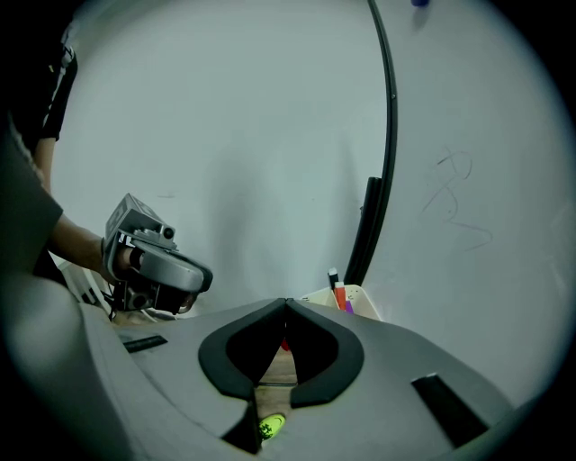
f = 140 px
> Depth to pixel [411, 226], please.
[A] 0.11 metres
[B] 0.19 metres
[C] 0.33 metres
[A] 0.11 metres
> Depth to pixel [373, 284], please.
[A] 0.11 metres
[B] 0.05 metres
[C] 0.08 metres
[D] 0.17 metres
[D] 0.17 metres
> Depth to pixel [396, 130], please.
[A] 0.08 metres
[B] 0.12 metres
[B] 0.12 metres
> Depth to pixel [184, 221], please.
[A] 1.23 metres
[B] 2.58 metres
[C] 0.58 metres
[C] 0.58 metres
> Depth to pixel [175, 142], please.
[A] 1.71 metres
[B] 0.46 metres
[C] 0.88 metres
[B] 0.46 metres
